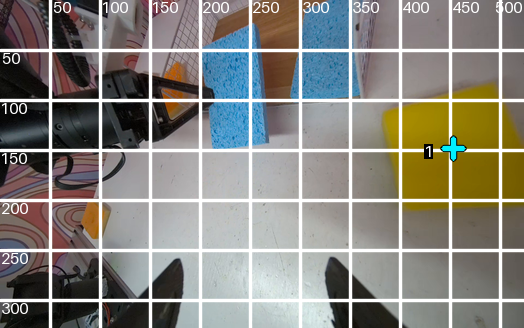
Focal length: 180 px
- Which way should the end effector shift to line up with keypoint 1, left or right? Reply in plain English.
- Right!
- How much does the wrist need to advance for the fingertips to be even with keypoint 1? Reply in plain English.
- 66 mm along the approach axis.
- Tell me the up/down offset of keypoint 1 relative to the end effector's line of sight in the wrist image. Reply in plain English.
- It's 35 mm up.
